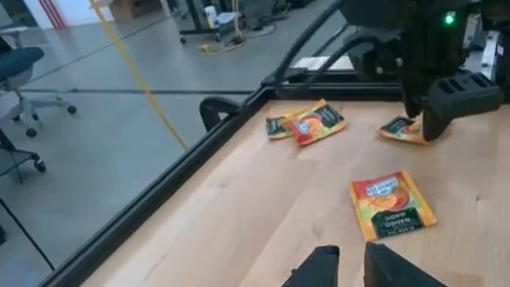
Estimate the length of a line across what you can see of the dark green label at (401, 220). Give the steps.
Physical span ≈ 4.1 cm
Edge pixels: (373, 226), (418, 217)
Span in the image = √((418 − 373)² + (226 − 217)²) = 46 px
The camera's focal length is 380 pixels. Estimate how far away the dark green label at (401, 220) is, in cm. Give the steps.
Depth = focal length × physical span ÷ span in the image = 380 × 4.1 ÷ 46 = 33.9 cm
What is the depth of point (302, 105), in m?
0.578
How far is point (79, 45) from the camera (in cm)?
513.9
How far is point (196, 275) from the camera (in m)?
0.344
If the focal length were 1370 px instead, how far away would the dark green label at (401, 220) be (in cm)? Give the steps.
Depth = focal length × physical span ÷ span in the image = 1370 × 4.1 ÷ 46 = 122.1 cm
